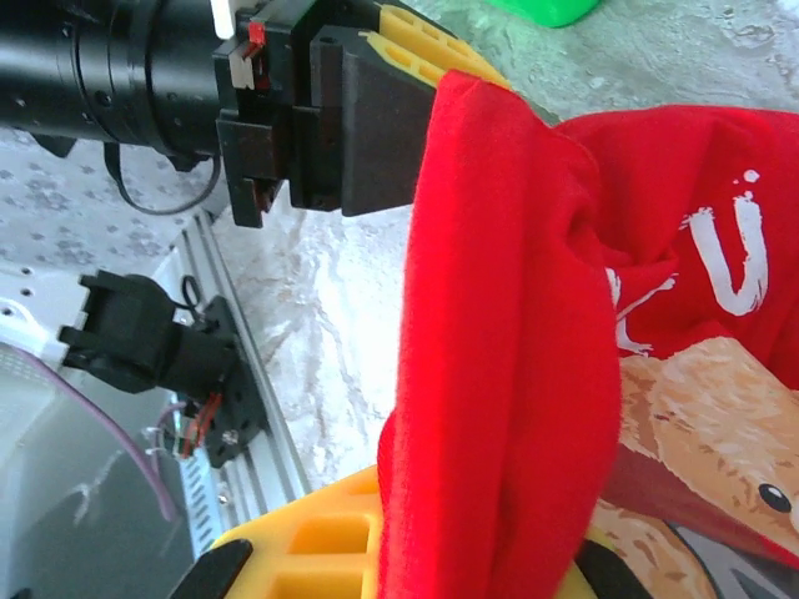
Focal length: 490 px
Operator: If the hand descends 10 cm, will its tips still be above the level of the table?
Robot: Yes.
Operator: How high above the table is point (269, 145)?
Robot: 20.9 cm.
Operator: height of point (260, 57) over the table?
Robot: 22.4 cm.
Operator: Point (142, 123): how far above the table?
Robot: 23.1 cm.
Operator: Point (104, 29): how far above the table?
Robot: 25.4 cm.
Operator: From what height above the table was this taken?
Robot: 27.4 cm.
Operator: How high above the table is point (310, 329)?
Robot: 0.0 cm.
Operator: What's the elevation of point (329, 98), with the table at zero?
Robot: 20.3 cm.
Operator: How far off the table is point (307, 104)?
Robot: 20.5 cm.
